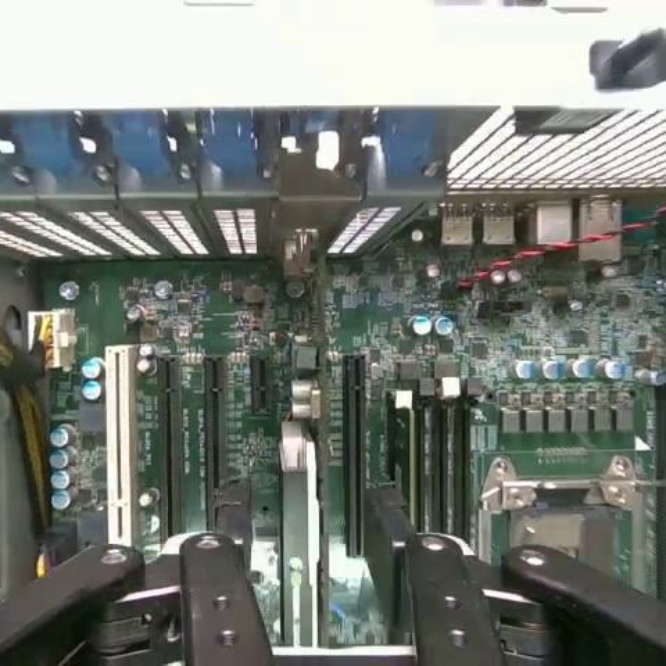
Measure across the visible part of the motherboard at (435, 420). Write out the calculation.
True size ≈ 27.5 cm
Edge pixels: (53, 476), (657, 388)
Size in the image = √((657 - 53)² + (476 - 388)²) = 610 px
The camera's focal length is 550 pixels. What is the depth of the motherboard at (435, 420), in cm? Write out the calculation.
Depth = focal length × true size / size in the image = 550 × 27.5 / 610 = 24.8 cm
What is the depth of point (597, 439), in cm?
24.8
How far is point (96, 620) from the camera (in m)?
0.087
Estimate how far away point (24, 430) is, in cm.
22.8
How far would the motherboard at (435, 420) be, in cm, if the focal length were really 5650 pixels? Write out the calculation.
Depth = focal length × true size / size in the image = 5650 × 27.5 / 610 = 254.7 cm
